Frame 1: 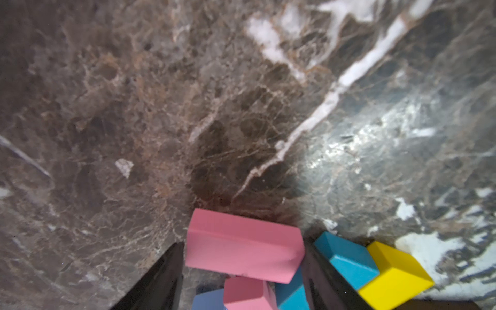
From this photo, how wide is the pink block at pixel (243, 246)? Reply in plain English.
3.2 cm or so.
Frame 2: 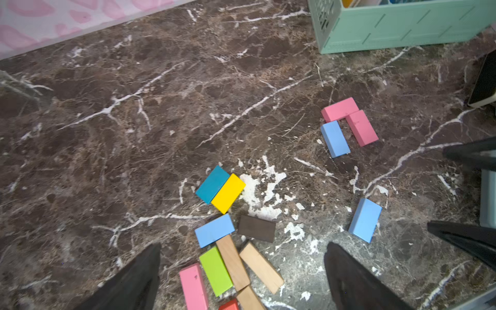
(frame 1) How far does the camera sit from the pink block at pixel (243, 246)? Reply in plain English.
8.5 cm.
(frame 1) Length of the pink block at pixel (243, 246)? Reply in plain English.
Probably 5.9 cm.
